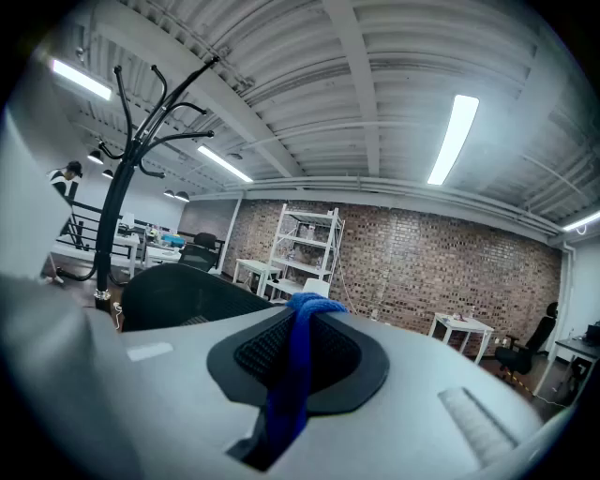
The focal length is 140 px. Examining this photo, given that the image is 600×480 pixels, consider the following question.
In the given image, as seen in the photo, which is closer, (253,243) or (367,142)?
(367,142)

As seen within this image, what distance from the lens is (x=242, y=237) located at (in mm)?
3804

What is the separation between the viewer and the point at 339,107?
4.400 feet

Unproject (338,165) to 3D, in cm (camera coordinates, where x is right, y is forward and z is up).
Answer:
(70.5, 251.7, 139.4)

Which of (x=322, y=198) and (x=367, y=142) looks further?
(x=322, y=198)

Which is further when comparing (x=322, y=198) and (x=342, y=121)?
(x=322, y=198)

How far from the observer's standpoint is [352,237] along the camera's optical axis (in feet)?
8.216

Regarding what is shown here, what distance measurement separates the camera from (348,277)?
7.894ft

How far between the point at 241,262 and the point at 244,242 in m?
1.011

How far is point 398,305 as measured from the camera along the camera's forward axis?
76.06 inches

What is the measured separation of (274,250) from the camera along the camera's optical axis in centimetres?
244.1

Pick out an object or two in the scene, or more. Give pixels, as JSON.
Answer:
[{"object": "cloth", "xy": [293, 369]}, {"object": "headrest", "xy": [352, 362]}]

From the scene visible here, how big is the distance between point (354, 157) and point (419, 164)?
3.513 ft

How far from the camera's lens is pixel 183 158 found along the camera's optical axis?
2.779m

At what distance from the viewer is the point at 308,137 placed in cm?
200.8

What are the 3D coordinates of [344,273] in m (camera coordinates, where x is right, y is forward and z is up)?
(0.758, 2.448, -0.639)

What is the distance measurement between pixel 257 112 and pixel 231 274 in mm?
3852

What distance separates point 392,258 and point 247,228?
3.482m
